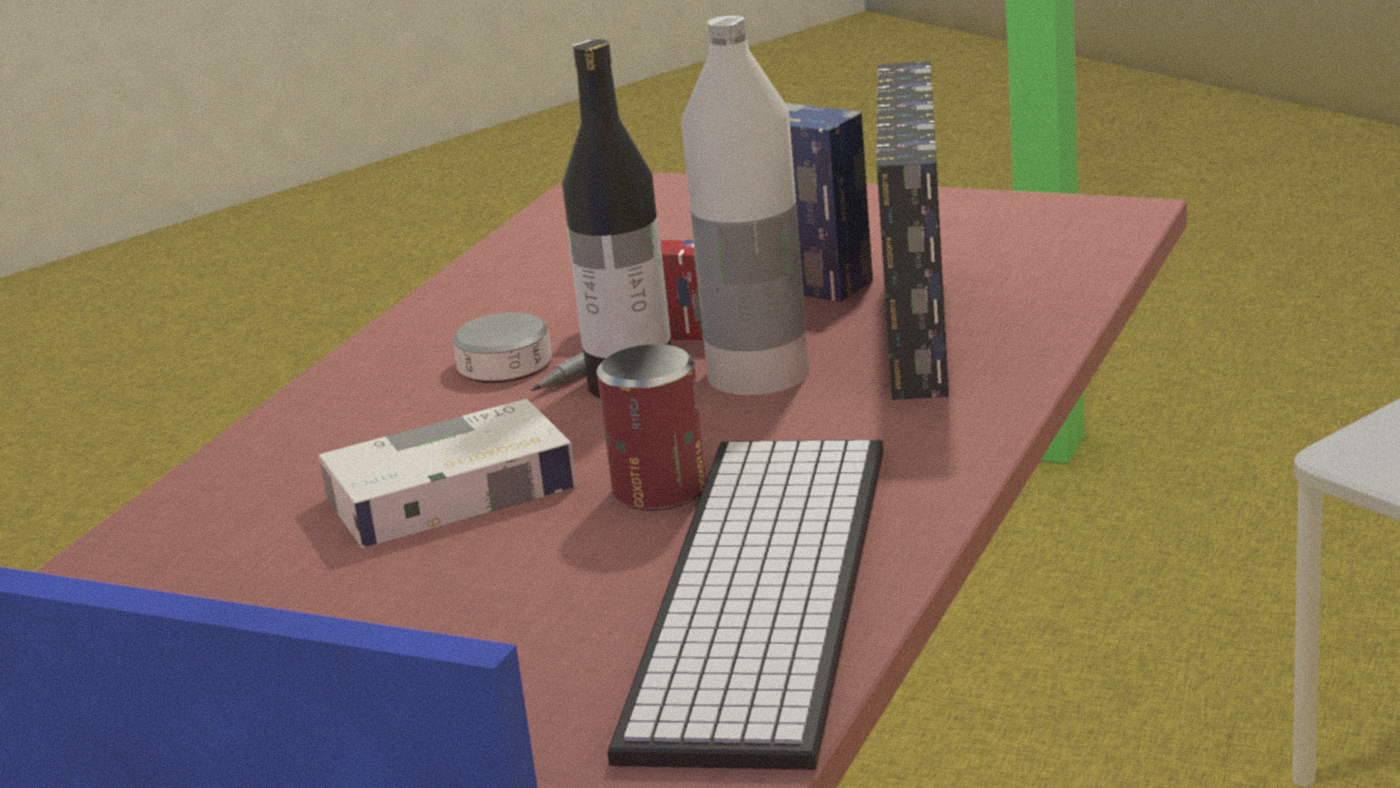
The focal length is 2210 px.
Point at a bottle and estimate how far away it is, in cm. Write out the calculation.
Pixel: (611, 224)
Edge pixels: (567, 222), (656, 210)
Apparent span = sqrt((656 - 567)^2 + (222 - 210)^2) = 90 px
Actual span: about 7.4 cm
Depth = focal length * actual span / apparent span = 2210 * 7.4 / 90 = 181.7 cm
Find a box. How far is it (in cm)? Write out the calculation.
Pixel: (911, 231)
Edge pixels: (881, 232), (939, 228)
Apparent span = sqrt((939 - 881)^2 + (232 - 228)^2) = 58 px
Actual span: about 4.6 cm
Depth = focal length * actual span / apparent span = 2210 * 4.6 / 58 = 175.3 cm
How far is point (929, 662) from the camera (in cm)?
317.3
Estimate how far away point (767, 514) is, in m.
1.624
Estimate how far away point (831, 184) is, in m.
1.980
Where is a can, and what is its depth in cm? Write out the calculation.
Pixel: (652, 426)
Edge pixels: (643, 345), (663, 509)
Apparent span = sqrt((663 - 643)^2 + (509 - 345)^2) = 165 px
Actual span: about 12.6 cm
Depth = focal length * actual span / apparent span = 2210 * 12.6 / 165 = 168.8 cm
